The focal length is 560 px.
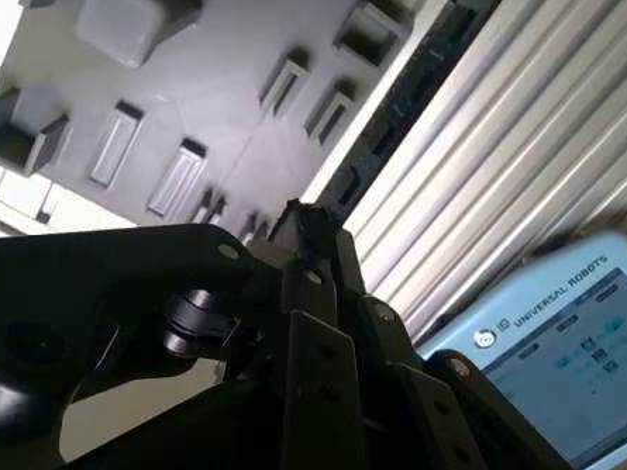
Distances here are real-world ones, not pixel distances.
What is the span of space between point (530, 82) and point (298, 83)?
0.503 feet

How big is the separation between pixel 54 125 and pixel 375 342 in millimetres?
306

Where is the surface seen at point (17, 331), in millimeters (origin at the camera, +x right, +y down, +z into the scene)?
(-37, 12, 68)

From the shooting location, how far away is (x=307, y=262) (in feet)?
0.420

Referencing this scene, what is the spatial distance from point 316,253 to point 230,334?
36 millimetres

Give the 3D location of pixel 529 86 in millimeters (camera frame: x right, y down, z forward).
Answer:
(142, -97, 376)

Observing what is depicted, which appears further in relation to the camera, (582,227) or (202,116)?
(582,227)

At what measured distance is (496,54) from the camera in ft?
1.200

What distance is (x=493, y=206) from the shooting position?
0.411 meters

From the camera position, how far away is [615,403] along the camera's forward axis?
46.1cm

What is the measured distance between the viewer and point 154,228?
104mm

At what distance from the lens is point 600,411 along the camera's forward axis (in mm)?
465

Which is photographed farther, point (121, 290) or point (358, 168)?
point (358, 168)

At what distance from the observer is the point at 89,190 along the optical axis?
1.254 feet

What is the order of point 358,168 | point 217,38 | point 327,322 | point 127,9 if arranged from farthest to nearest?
point 217,38 > point 127,9 > point 358,168 > point 327,322

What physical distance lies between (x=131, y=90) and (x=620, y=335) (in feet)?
1.313

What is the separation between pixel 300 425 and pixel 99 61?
1.095 ft

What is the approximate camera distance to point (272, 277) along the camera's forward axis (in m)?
0.118

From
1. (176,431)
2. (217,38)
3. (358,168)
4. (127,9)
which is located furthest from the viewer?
(217,38)

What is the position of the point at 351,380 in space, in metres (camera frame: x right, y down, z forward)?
(0.006, 0.023, 0.088)

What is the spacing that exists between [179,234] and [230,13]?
0.271m

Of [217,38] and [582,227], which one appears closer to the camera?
[217,38]

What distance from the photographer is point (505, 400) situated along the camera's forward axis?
0.111 m
